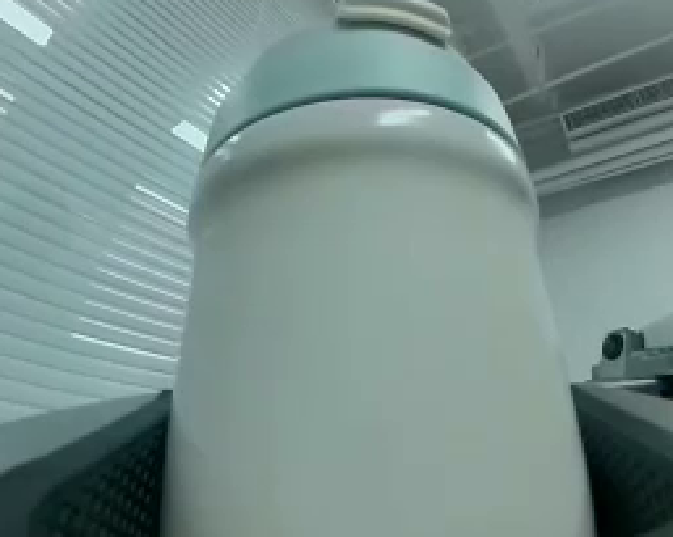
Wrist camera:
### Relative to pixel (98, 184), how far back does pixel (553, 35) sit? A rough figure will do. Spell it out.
five feet

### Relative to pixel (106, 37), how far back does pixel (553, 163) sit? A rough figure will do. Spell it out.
seven feet

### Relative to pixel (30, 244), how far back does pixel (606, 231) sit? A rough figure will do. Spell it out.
seven feet

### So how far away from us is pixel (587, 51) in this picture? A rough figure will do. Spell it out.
seven feet

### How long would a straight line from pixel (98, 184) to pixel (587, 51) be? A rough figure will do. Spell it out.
ten feet

